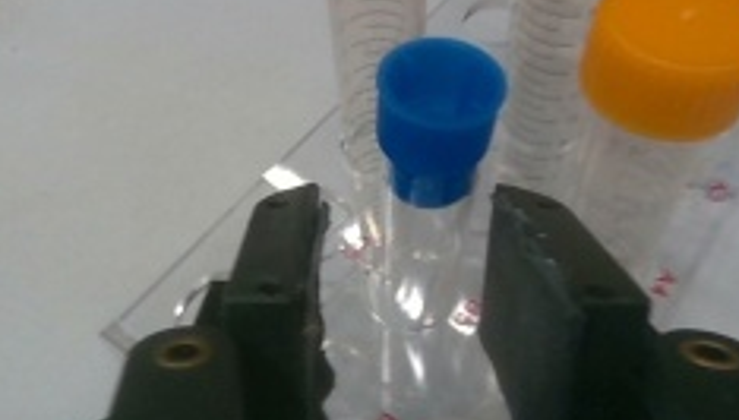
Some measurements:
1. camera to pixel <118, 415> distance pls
It's about 6.1 centimeters away.
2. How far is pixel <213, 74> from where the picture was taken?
It's 26.9 centimeters away.
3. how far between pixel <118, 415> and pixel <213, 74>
Roughly 22.3 centimeters in a straight line.
